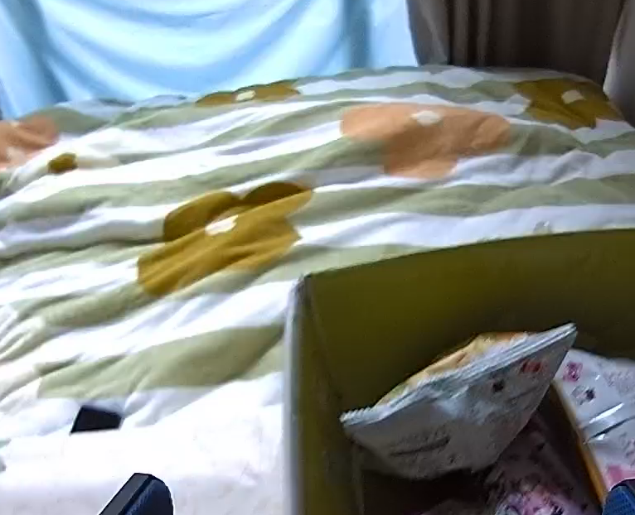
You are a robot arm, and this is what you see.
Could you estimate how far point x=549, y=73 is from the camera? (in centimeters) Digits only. 112.1
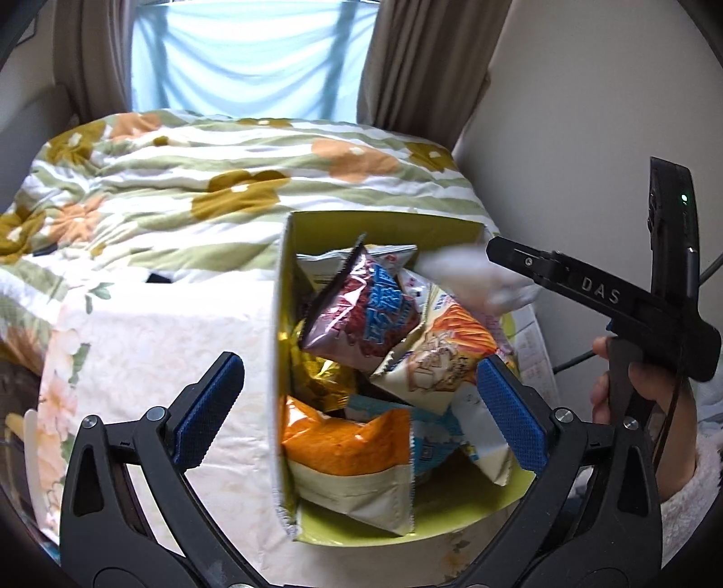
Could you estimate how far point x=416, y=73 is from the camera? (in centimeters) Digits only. 101.2
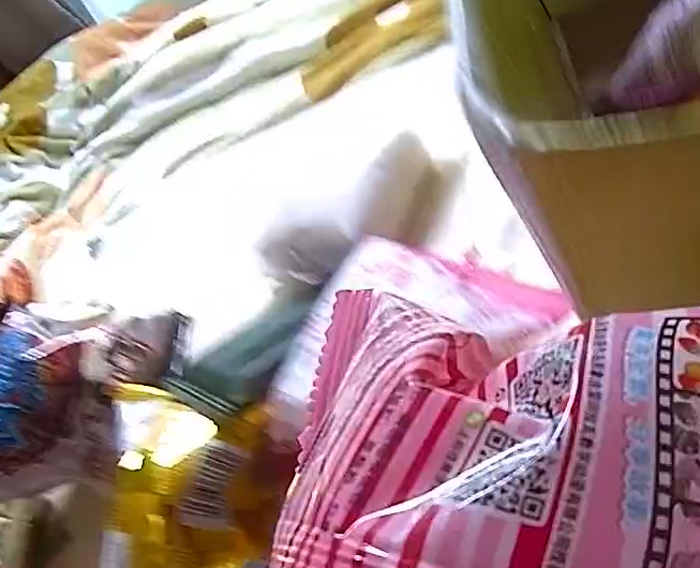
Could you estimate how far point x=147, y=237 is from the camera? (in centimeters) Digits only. 43.7
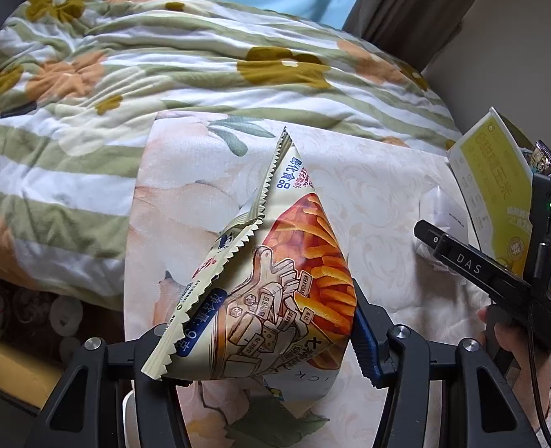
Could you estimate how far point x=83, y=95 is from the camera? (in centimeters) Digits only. 40.0
